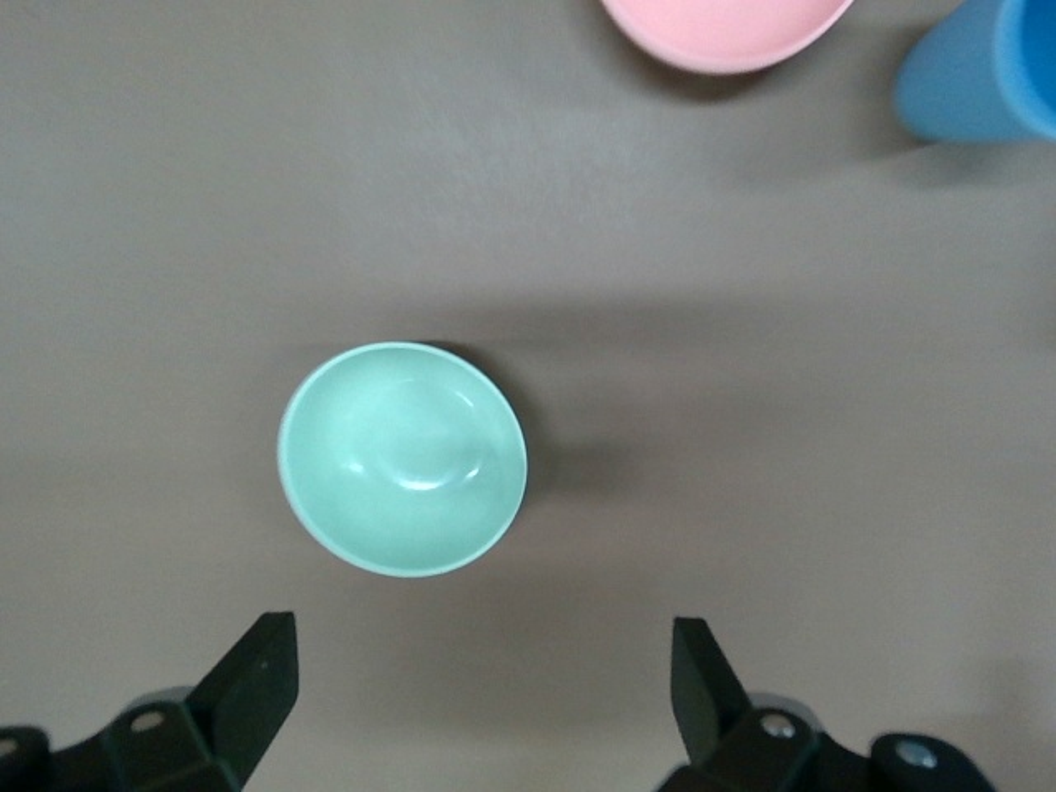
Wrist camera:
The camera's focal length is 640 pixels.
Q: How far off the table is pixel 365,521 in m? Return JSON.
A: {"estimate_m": 0.030}
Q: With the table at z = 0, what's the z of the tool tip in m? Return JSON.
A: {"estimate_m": 0.233}
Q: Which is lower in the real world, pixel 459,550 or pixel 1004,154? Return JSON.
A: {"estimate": "pixel 1004,154"}
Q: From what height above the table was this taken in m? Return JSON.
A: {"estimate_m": 0.375}
